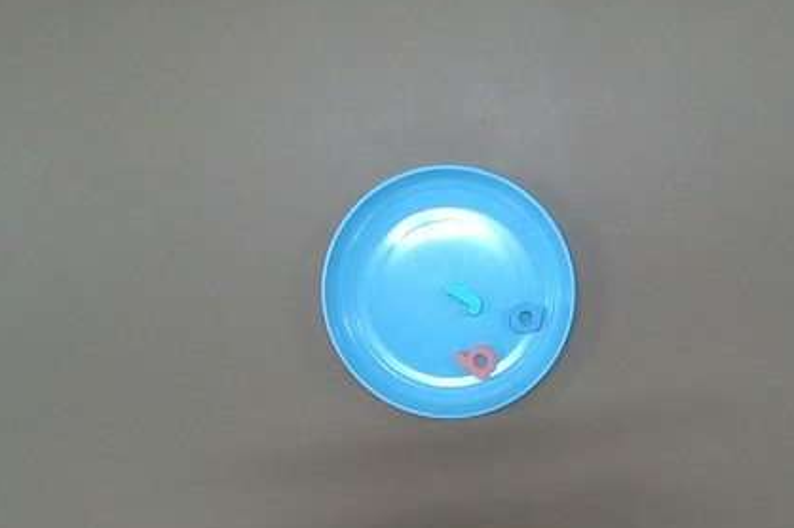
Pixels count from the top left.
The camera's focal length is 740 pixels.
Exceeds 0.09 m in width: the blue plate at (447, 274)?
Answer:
yes
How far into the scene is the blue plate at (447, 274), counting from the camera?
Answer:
around 59.3 cm
